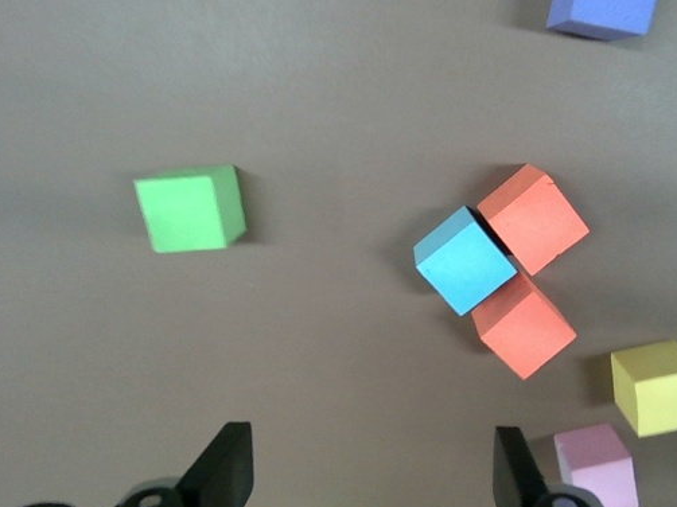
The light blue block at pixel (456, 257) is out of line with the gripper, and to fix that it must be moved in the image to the left.
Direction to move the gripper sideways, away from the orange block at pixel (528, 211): left.
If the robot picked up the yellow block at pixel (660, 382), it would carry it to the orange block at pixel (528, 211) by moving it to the left in the frame.
